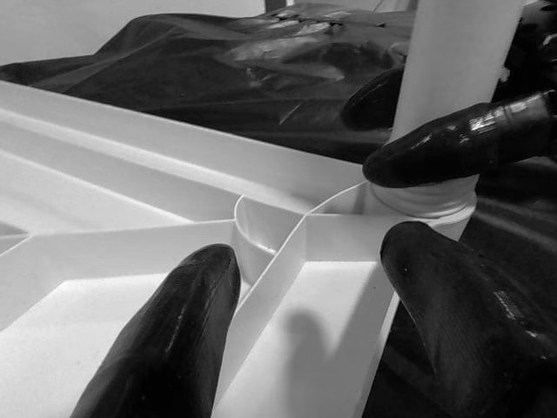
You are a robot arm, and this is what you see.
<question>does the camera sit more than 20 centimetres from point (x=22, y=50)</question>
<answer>Yes</answer>
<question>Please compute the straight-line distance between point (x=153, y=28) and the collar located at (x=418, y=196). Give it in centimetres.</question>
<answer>40</answer>
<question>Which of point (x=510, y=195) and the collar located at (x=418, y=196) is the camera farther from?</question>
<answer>point (x=510, y=195)</answer>
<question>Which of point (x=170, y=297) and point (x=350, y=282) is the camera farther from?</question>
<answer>point (x=350, y=282)</answer>
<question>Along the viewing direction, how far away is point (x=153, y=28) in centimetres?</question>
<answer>42</answer>
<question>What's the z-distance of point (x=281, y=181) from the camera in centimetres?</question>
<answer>21</answer>
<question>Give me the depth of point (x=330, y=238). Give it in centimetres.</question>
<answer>17</answer>
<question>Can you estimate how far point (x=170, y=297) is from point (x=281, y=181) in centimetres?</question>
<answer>15</answer>
